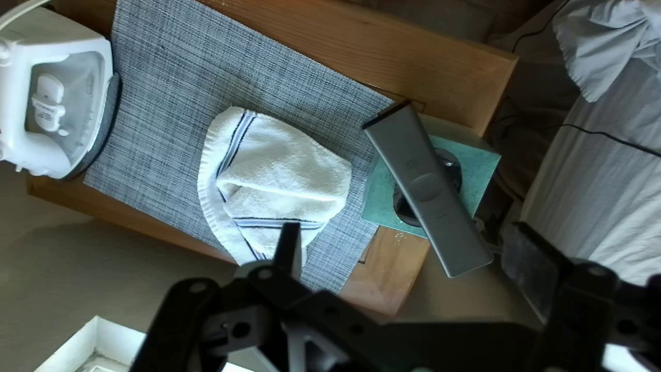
What is the distance between the camera and the spot at pixel (437, 91), in centimetres? Round it.
Answer:
48 centimetres.
How far would I have to move to get from the spot at pixel (394, 331) to the spot at pixel (248, 146) in a straight line, in centimetres? Round it.
Answer:
48 centimetres.
Judging from the image, how far is the spot at pixel (101, 319) from the spot at pixel (28, 144), in centimetres? Round it.
Answer:
28 centimetres.
Which of these two is further from the camera: the spot at pixel (121, 281), the spot at pixel (28, 144)?
Answer:
The spot at pixel (121, 281).
Give me the direct distance from the spot at pixel (437, 91) to the spot at pixel (449, 123). Report lengths in centimetres. Round it.
Answer:
4 centimetres.
How much farther into the scene does the spot at pixel (101, 319) lie than the spot at pixel (449, 123), in centimetres? Round it.
Answer:
10 centimetres.
For this image, is the camera closer to the spot at pixel (394, 331) or not, when compared with the spot at pixel (248, 146)? Yes or no?
Answer:
Yes.
